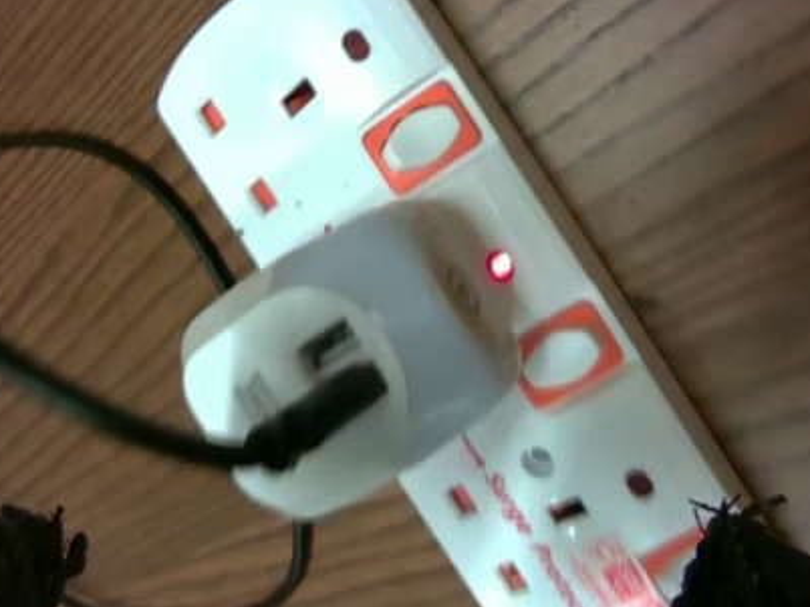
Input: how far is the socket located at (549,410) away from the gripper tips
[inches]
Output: 2.3 inches.
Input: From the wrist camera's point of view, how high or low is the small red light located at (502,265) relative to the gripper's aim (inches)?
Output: 0.9 inches up.
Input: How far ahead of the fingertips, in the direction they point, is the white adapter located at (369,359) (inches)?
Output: 1.1 inches.
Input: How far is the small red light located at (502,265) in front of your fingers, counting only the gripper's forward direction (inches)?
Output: 2.2 inches.
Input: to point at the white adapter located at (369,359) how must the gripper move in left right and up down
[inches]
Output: 0.1 inches left; 0.6 inches up.
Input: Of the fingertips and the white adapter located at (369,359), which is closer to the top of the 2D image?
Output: The white adapter located at (369,359).
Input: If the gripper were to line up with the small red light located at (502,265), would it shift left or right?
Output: Right.
